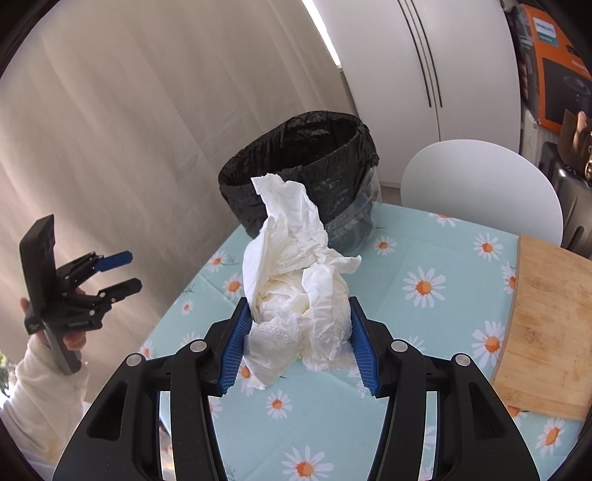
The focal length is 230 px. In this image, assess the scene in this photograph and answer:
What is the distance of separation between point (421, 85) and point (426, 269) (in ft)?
3.64

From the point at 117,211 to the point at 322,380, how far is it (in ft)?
2.08

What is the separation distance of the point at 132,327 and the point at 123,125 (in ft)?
2.03

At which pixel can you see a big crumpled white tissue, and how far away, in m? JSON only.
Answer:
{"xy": [296, 274], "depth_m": 0.109}

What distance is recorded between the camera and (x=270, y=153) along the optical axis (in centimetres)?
42.3

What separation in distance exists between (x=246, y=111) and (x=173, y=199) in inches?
16.03

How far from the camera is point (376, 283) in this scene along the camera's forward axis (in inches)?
12.53

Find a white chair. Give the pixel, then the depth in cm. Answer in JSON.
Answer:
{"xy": [481, 185], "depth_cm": 33.9}

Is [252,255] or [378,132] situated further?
[378,132]

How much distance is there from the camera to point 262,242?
0.11m

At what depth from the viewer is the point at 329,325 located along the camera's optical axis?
0.09 metres

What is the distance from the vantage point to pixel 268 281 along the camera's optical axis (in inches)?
4.31

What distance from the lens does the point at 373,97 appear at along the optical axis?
41.81 inches

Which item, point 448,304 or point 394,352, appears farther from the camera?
point 448,304

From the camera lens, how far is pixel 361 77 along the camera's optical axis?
3.263ft

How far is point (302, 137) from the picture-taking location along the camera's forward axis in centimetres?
41.7

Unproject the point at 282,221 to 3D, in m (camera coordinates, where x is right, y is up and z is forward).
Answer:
(-0.006, 0.012, 0.113)

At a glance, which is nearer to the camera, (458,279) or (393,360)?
(393,360)

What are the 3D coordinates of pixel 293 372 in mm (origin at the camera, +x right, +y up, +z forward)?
(-3, -172, 278)
